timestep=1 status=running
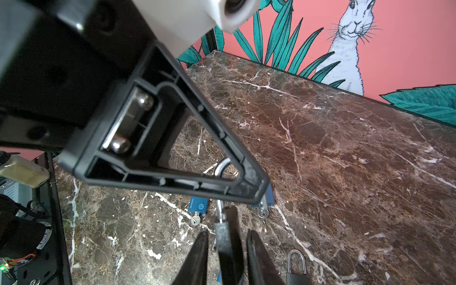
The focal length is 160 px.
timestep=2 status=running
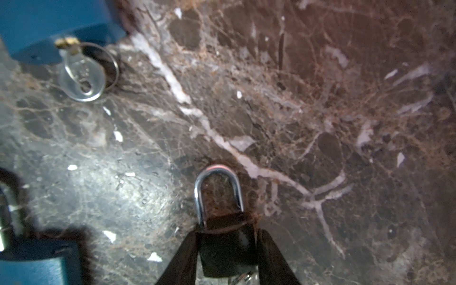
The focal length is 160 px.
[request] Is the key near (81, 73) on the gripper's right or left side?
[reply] Left
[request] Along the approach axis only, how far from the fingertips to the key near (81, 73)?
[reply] 1.4 cm
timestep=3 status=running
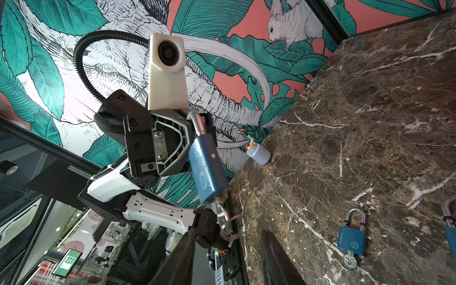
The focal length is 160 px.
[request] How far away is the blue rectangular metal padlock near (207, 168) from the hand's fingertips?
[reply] 4.1 cm
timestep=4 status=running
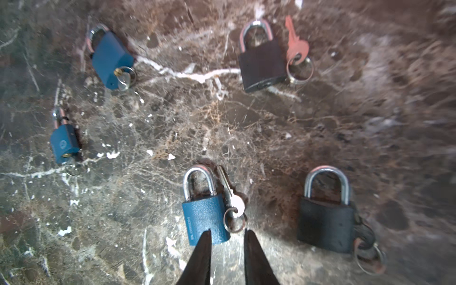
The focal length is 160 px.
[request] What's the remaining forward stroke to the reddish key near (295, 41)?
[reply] 7.9 cm
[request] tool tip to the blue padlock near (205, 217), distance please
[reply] 3.9 cm
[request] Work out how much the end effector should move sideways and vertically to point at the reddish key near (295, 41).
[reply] Right: 5.4 cm, up: 10.0 cm
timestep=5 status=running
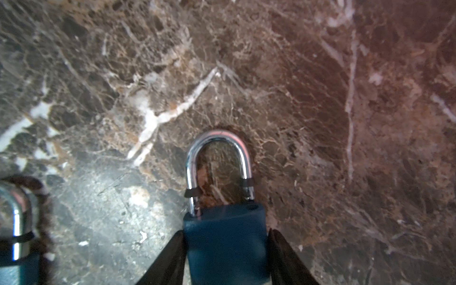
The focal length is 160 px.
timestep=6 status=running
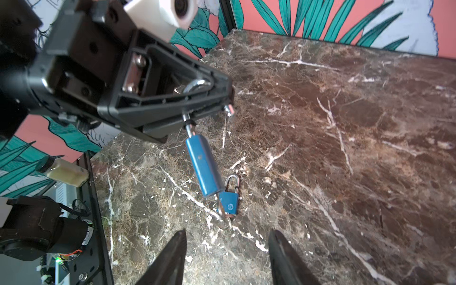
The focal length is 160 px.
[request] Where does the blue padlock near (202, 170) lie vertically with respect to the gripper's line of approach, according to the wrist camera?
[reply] Up: 2.8 cm
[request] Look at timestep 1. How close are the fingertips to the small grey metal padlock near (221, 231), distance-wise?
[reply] 1.2 cm
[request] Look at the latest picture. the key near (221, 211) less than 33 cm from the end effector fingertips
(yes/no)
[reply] Yes
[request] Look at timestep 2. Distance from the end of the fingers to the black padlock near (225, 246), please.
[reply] 0.9 cm
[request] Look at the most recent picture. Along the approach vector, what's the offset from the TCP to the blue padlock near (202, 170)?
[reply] 2.6 cm
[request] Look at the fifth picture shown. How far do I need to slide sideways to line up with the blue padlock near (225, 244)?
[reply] Right: 0.1 cm
